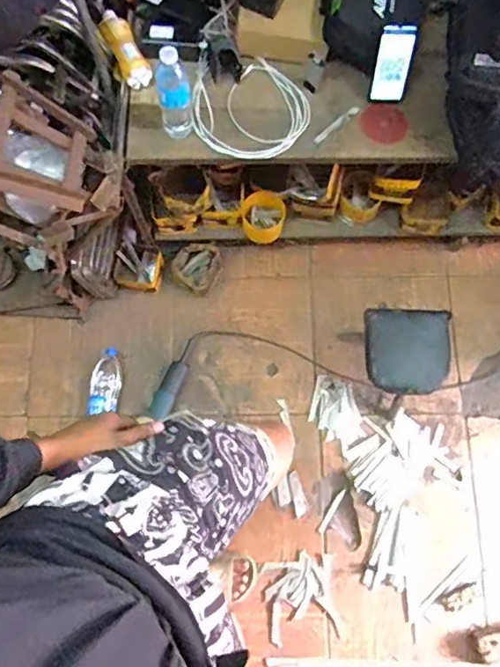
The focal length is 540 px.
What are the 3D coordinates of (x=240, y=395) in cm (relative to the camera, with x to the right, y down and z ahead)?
(-2.6, 17.3, 149.8)

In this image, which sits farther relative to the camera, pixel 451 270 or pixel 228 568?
pixel 451 270

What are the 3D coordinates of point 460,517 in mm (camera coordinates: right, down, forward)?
(556, 486, 1419)

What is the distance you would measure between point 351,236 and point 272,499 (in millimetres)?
758

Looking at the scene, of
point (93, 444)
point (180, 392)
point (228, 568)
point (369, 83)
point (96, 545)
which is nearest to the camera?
point (96, 545)

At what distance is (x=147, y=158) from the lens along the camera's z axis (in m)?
1.184

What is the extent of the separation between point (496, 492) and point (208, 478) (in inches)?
43.37

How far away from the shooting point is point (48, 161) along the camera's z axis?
108.8 centimetres

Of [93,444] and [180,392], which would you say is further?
[180,392]

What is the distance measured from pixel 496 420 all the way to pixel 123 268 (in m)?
1.123

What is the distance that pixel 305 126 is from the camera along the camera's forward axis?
3.849 ft

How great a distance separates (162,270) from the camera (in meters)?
1.548

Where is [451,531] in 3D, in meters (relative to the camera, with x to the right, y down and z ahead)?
(0.526, 0.517, 1.408)

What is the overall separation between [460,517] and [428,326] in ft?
1.748

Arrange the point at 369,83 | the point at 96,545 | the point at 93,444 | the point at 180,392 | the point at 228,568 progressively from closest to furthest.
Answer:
1. the point at 96,545
2. the point at 93,444
3. the point at 369,83
4. the point at 228,568
5. the point at 180,392

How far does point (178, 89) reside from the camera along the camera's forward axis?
1047mm

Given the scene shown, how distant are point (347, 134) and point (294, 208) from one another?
0.320 meters

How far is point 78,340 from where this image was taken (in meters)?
1.517

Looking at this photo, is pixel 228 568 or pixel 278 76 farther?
pixel 228 568

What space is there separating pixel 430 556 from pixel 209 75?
129.4cm

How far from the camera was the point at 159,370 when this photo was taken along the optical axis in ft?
4.975

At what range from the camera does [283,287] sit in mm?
1572

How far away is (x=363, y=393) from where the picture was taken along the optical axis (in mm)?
1486
